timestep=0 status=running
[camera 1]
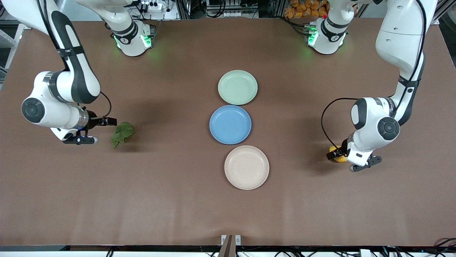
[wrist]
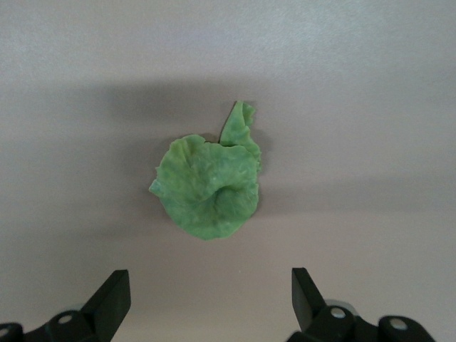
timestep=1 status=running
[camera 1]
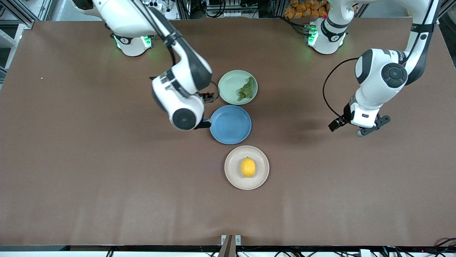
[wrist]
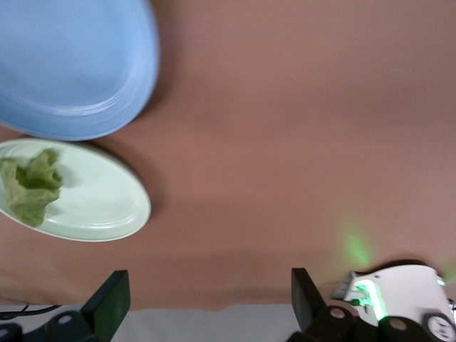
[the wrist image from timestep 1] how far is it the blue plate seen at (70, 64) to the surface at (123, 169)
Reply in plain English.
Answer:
11.5 cm
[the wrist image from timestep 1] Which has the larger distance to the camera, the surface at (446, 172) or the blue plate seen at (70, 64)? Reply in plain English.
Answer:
My answer is the surface at (446, 172).
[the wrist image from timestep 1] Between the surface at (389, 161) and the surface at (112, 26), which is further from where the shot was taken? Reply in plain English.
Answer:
The surface at (389, 161) is further.
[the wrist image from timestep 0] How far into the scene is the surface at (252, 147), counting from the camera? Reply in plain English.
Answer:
Maybe 23.7 cm.
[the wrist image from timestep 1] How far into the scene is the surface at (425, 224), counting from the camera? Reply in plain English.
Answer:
I'd estimate 44.0 cm.
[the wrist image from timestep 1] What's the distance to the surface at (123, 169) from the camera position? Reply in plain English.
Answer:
Approximately 30.7 cm.
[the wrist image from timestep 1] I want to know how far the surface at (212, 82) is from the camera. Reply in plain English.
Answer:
It's about 26.1 cm away.
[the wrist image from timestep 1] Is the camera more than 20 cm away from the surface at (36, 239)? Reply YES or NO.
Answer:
YES
